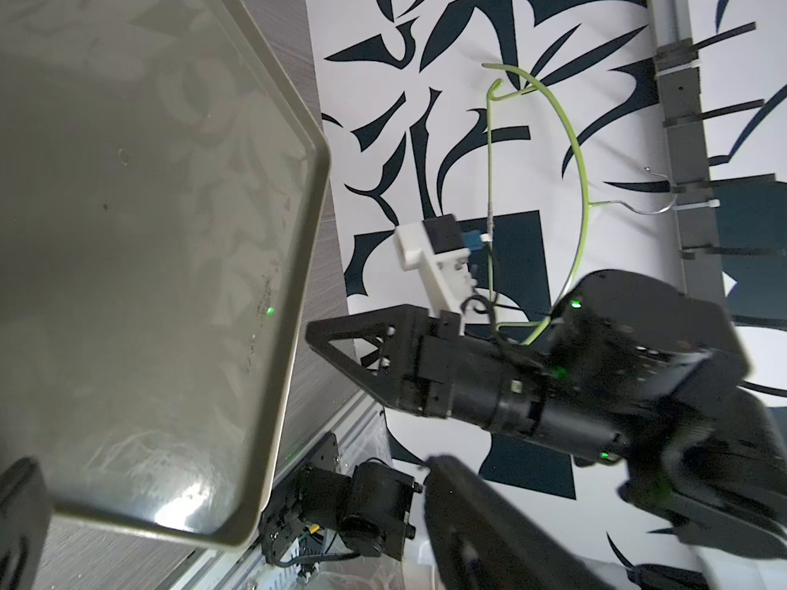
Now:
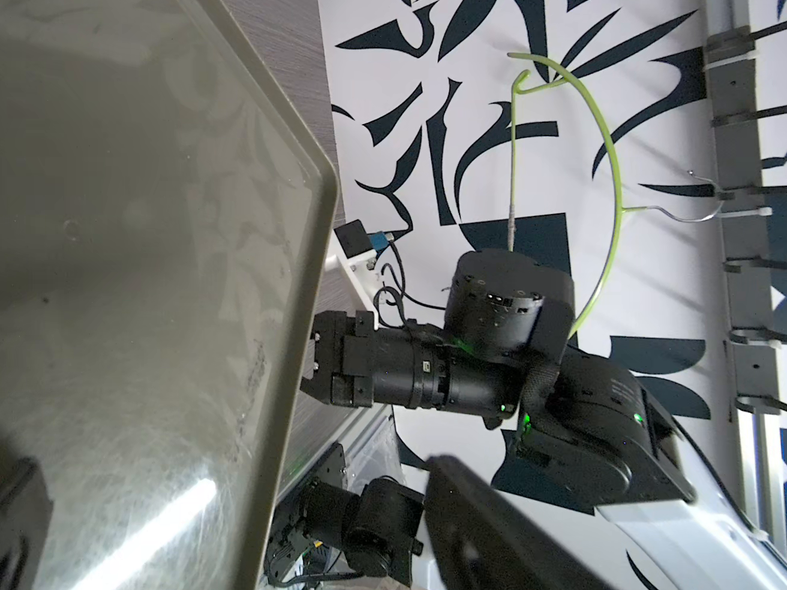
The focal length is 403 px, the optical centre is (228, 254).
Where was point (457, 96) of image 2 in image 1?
[438, 104]
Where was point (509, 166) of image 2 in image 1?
[486, 168]
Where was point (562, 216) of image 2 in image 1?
[536, 213]
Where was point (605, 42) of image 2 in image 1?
[568, 53]
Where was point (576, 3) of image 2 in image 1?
[542, 19]
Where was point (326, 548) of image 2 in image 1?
[323, 530]
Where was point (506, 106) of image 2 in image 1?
[482, 112]
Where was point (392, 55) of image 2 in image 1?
[376, 67]
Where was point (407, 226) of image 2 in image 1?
[393, 227]
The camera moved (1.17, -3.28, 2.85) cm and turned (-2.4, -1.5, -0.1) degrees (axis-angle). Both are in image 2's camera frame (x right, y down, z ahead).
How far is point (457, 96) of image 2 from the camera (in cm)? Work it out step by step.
In image 1: (438, 104)
Lens distortion: small, but non-square pixels can throw off triangulation
Depth ≈ 63.1 cm
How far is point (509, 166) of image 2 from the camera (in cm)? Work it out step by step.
In image 1: (486, 168)
Lens distortion: small
Corrected for the turn = (486, 168) rotated by (2.4, 1.5, 0.1) degrees = (504, 149)
Disparity in y = 149 - 166 = -17 px
Pixels from centre = 149 - 254 = -105 px
Depth = (focal length * move down - pixels from centre * move ahead) / disparity = (403 * (-3.28) - (-105) * 2.85) / (-17) = (-1321.84 - (-299.25)) / (-17) = -1022.59 / (-17) = 60.2 cm
